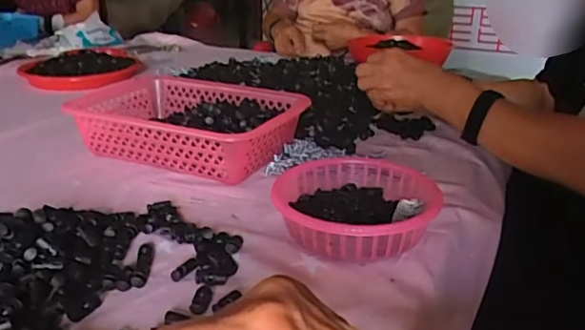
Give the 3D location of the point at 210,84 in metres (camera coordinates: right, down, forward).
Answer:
(-0.125, -0.122, 0.811)

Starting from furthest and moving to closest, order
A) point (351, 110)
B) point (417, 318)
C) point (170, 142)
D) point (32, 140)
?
1. point (351, 110)
2. point (32, 140)
3. point (170, 142)
4. point (417, 318)

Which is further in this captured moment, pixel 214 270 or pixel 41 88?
pixel 41 88

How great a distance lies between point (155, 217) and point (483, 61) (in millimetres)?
1845

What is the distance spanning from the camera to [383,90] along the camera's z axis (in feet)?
2.455

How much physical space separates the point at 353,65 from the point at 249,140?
44.2 cm

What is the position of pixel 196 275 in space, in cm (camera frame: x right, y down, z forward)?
(-8.5, 9.8, 47.9)

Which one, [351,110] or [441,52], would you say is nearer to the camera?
[351,110]

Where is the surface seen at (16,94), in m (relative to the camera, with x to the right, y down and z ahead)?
(-0.509, -0.129, 0.991)

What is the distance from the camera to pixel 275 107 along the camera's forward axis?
0.772 m

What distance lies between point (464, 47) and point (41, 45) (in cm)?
151.1

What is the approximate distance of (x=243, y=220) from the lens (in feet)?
1.907

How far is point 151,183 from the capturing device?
660mm

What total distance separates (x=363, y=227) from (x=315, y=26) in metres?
0.968

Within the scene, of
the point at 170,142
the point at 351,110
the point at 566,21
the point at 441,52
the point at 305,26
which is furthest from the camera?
the point at 566,21

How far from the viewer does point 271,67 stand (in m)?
0.973

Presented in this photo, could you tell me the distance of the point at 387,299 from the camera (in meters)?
0.457

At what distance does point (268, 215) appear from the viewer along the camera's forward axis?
591 millimetres

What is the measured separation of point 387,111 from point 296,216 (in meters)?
0.419

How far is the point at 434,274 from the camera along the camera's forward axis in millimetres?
498

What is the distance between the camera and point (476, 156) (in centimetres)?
74.1

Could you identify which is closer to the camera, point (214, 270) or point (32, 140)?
point (214, 270)

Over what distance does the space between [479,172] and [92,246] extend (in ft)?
1.573
